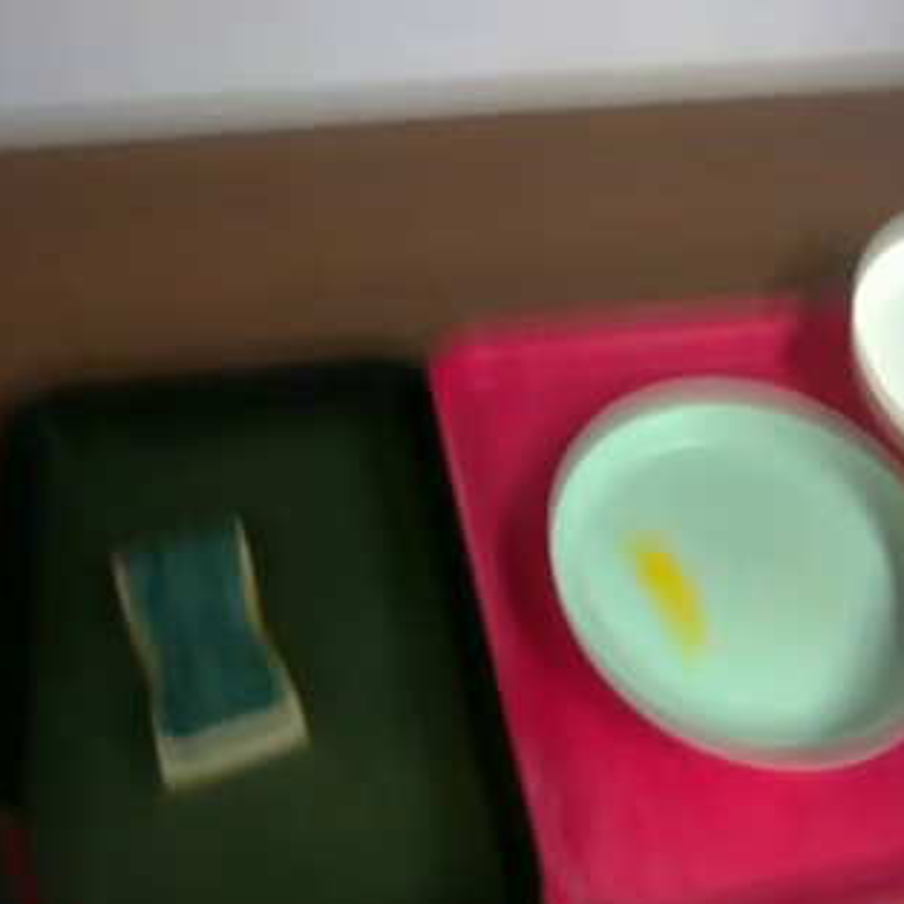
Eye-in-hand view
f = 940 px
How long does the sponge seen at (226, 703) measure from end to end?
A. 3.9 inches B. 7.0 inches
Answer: A
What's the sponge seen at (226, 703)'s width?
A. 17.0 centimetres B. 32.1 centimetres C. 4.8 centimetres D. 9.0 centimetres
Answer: C
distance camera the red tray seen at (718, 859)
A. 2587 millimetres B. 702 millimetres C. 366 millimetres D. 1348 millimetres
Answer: C
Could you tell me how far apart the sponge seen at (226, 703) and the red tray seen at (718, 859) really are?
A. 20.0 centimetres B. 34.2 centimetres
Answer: A
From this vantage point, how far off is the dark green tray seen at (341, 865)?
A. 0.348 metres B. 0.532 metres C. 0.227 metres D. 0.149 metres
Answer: A
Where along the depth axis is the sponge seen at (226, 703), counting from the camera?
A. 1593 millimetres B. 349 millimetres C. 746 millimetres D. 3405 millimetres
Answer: B
